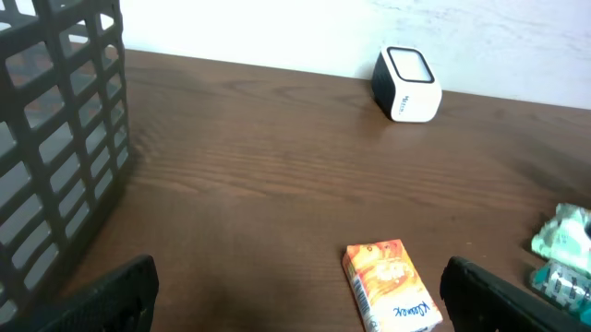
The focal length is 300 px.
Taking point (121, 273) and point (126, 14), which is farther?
point (126, 14)

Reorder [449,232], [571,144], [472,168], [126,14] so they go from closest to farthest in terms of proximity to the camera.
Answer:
[449,232] → [472,168] → [126,14] → [571,144]

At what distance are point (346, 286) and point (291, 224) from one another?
0.079m

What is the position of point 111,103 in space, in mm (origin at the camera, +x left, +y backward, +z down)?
(140, -224, -47)

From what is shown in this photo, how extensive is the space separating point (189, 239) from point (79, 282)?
0.277ft

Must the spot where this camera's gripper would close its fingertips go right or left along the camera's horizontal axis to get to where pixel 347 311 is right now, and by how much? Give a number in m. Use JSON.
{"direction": "right", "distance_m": 0.042}

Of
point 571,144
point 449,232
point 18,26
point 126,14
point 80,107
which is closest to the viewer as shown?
point 18,26

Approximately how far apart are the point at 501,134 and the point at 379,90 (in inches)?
9.37

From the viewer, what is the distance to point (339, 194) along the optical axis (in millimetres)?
349

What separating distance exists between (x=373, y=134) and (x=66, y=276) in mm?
399

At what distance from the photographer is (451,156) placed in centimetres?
45.3

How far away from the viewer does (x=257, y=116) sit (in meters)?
0.442

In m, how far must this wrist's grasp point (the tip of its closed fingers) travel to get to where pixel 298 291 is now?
0.171

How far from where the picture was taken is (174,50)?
55.0cm

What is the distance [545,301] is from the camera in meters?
0.285

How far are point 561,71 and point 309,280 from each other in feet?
2.553

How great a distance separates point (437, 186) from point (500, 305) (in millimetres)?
348

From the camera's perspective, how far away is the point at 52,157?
6.85 inches

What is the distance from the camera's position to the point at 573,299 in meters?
0.267

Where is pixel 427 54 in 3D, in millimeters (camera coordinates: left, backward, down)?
(-263, -607, -227)

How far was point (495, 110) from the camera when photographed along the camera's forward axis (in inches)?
24.51

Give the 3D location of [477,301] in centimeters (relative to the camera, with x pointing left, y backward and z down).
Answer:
(-4.7, -7.8, 3.5)

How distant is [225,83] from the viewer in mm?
503

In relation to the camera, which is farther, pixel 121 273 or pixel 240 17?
pixel 240 17

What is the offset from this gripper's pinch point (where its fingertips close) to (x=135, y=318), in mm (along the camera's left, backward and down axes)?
(45, 12, 9)

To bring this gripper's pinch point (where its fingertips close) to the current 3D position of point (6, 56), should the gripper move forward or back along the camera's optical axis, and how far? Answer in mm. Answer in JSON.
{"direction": "forward", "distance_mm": 27}

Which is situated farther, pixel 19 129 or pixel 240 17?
pixel 240 17
